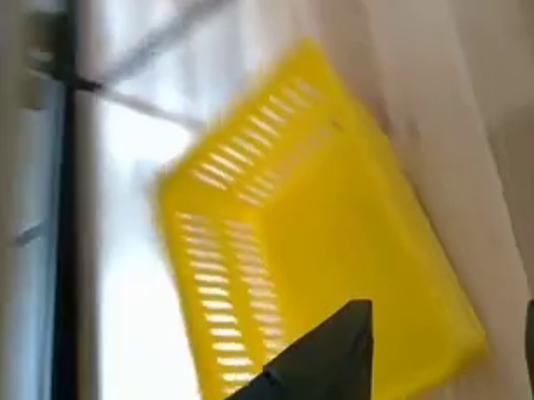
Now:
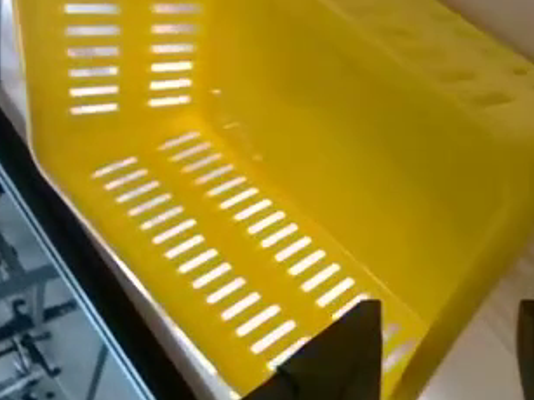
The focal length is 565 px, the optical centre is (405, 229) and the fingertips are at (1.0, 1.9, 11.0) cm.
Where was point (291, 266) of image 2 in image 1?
[266, 340]
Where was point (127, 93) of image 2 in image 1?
[234, 183]
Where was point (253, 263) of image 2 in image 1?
[247, 325]
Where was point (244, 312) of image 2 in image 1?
[233, 347]
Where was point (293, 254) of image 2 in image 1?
[270, 334]
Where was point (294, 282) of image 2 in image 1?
[270, 347]
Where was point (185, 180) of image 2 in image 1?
[230, 250]
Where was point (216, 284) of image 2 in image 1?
[221, 325]
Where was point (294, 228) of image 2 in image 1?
[279, 319]
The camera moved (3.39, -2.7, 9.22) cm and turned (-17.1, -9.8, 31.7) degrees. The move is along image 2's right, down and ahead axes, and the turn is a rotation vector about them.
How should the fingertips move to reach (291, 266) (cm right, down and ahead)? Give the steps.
In image 1: (266, 340)
Lens distortion: small
Without the rotation = (266, 340) rotated by (17.1, 9.8, -31.7) degrees = (394, 205)
Disparity in x = 394 - 291 = 103 px
Pixels from centre = 394 - 405 = -11 px
Depth = (focal length · move right - pixels from centre · move ahead) / disparity = (565 · 3.39 - (-11) · 9.22) / 103 = (1915.35 - (-101.42)) / 103 = 2016.77 / 103 = 19.6 cm
Right of the camera = (x - centre x) · depth / focal length = (291 - 405) · 19.6 / 565 = -4.0 cm
Down from the camera = (y - centre y) · depth / focal length = (266 - 229) · 19.6 / 565 = 1.3 cm
Offset = (right, down, depth) - fingertips = (-4.0, 1.3, 19.6) - (1.0, 1.9, 11.0) = (-5.0, -0.6, 8.6) cm
Between the fingers? no
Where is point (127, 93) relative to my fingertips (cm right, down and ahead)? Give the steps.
In image 1: (234, 183)
Lens distortion: small
Without the rotation = (234, 183) rotated by (17.1, 9.8, -31.7) degrees = (281, 92)
Disparity in x = 281 - 127 = 154 px
Pixels from centre = 281 - 405 = -124 px
Depth = (focal length · move right - pixels from centre · move ahead) / disparity = (565 · 3.39 - (-124) · 9.22) / 154 = (1915.35 - (-1143.28)) / 154 = 3058.63 / 154 = 19.9 cm
Right of the camera ≈ -9.9 cm
Down from the camera ≈ -4.9 cm
Offset = (right, down, depth) - fingertips = (-9.9, -4.9, 19.9) - (1.0, 1.9, 11.0) = (-10.9, -6.8, 8.9) cm
Between the fingers? no
